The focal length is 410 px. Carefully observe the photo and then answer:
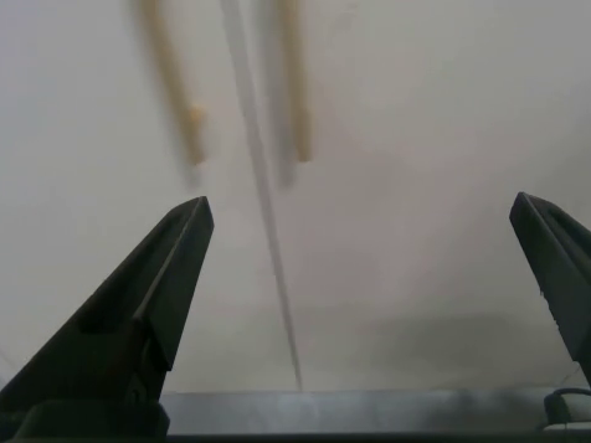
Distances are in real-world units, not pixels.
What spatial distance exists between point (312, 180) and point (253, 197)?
0.180 feet

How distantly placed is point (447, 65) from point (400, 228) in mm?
161

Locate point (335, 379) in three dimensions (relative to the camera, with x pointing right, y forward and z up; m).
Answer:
(0.063, 0.615, -0.244)

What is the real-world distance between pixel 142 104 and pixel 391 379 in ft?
1.72

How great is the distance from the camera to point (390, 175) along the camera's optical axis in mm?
334

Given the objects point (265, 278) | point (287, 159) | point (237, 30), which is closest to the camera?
point (237, 30)

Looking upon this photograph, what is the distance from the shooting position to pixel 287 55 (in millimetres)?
267

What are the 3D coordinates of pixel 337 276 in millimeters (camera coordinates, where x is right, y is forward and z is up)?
(45, 433, -59)

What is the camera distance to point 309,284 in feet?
1.46

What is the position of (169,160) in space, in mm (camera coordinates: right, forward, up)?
(-100, 334, 49)

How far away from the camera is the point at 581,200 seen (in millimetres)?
343

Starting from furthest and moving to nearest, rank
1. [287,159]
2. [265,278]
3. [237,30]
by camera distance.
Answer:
1. [265,278]
2. [287,159]
3. [237,30]

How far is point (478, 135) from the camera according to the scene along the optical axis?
0.993 feet

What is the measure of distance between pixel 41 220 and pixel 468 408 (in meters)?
0.71

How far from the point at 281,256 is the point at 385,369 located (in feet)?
0.97

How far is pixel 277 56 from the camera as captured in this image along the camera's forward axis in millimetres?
269

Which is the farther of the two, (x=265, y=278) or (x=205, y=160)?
(x=265, y=278)

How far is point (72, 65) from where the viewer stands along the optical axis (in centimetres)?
28.0

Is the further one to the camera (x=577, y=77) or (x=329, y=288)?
(x=329, y=288)

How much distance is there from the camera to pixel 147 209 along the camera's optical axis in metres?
0.37

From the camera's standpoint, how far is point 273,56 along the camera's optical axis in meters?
0.27

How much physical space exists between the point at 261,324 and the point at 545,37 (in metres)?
0.41

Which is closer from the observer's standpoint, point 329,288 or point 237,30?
point 237,30
